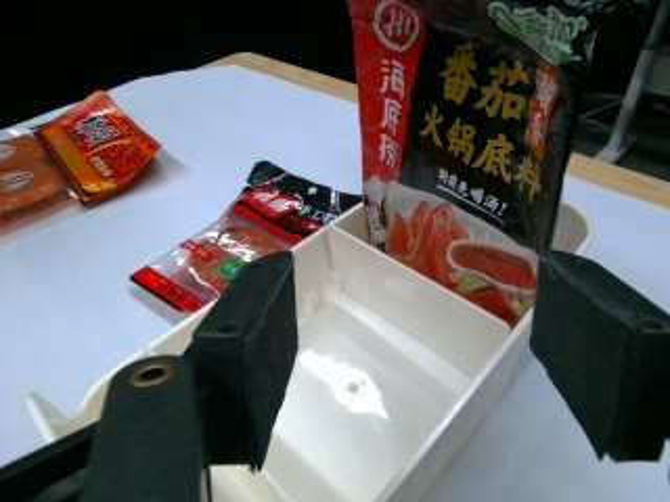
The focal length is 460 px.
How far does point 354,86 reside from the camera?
0.604m

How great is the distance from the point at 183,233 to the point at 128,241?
0.042 meters

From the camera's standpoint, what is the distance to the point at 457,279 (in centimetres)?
22.7

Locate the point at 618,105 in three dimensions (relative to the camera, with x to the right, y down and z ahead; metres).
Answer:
(1.177, -0.605, 1.780)

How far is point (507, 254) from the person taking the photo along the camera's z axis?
0.647 feet

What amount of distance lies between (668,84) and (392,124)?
63.65 inches

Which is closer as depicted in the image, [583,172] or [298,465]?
[298,465]

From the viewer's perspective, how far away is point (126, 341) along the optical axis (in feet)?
0.996

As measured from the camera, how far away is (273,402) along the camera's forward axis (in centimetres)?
8.2

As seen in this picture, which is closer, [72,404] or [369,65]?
[369,65]

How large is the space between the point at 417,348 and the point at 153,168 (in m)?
0.329

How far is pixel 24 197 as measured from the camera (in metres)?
0.413

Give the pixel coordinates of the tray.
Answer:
(474, 415)

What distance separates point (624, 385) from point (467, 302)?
6.13 inches

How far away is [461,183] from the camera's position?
20.4cm

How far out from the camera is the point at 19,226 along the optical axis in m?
0.407

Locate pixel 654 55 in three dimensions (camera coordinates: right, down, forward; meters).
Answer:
(1.005, -0.618, 1.337)

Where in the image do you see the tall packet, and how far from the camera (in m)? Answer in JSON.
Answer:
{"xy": [467, 137], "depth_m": 0.195}

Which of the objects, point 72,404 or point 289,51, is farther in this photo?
point 289,51
